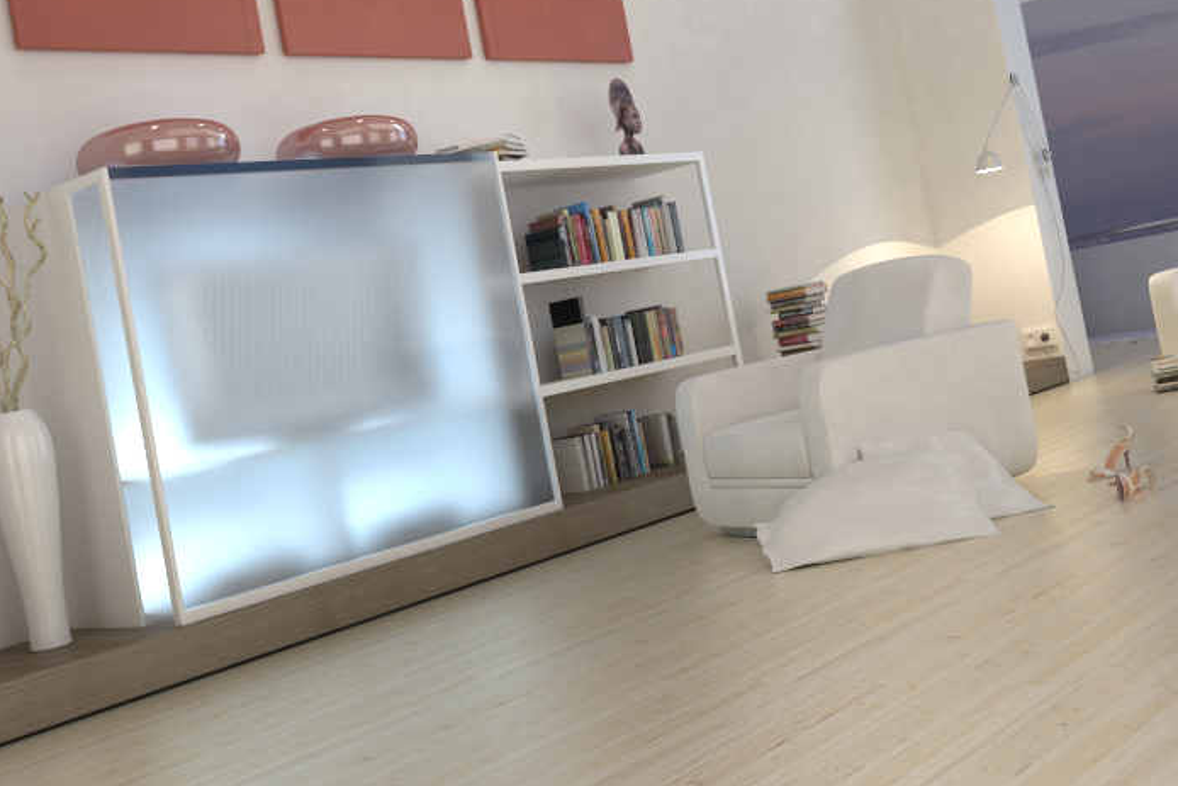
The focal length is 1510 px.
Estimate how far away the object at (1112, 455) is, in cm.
512.3
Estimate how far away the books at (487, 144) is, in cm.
636.6
